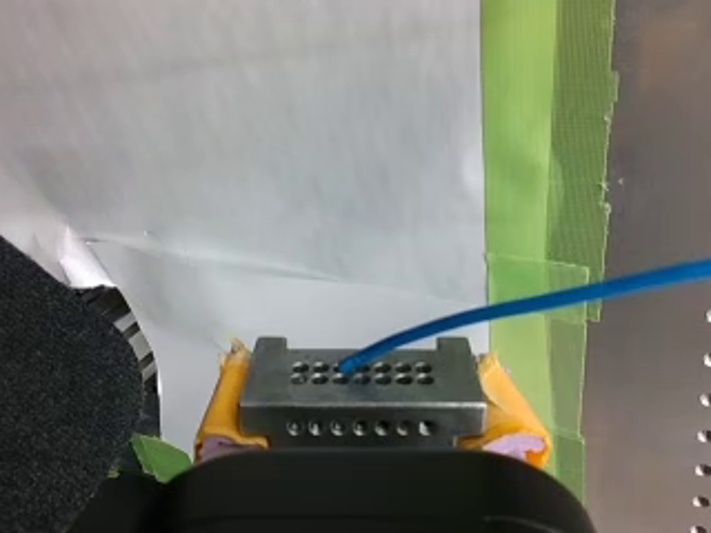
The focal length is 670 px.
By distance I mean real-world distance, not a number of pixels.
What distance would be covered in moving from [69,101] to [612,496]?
13.16 inches

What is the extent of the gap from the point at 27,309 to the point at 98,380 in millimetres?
66

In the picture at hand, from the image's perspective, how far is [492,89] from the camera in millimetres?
229

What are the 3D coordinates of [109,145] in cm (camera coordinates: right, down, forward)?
(-13.2, -6.5, 36.1)

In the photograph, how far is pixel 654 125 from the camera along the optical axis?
21.2 centimetres

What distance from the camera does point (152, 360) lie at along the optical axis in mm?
479

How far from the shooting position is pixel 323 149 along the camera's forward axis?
0.284 m

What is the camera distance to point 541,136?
23.0 cm

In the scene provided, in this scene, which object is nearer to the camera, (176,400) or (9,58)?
(9,58)

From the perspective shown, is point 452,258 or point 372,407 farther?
point 452,258

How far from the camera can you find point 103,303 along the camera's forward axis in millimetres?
474

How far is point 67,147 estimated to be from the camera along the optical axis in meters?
0.379

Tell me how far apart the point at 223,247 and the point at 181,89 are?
0.289ft

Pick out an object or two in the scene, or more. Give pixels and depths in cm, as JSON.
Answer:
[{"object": "white sheet", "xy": [265, 134], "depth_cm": 29.8}]

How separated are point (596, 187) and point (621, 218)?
0.014 m

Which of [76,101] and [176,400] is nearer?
[76,101]

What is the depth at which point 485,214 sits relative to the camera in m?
0.256

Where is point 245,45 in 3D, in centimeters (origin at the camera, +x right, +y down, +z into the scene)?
(-4.5, -9.0, 27.6)
